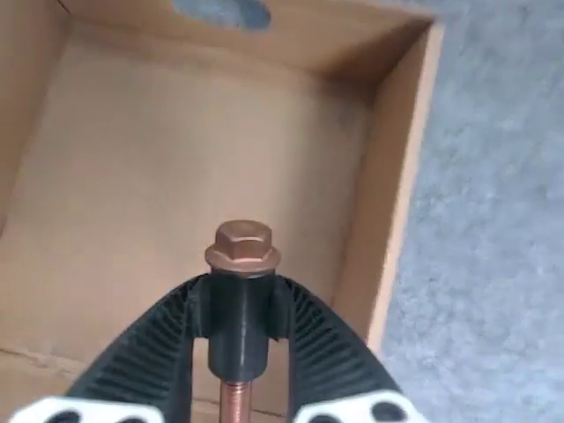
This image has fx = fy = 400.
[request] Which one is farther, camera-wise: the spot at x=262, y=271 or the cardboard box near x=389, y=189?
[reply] The cardboard box near x=389, y=189.
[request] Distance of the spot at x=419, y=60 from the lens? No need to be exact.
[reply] Roughly 7 in.
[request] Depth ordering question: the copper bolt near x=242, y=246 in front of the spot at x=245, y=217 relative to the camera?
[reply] Yes.
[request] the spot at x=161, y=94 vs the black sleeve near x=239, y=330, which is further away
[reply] The spot at x=161, y=94.
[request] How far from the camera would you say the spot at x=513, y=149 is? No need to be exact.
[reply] Roughly 9 in.
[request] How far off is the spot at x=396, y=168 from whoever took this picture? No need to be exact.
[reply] Roughly 7 in.
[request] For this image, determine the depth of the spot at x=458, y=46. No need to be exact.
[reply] Roughly 9 in.
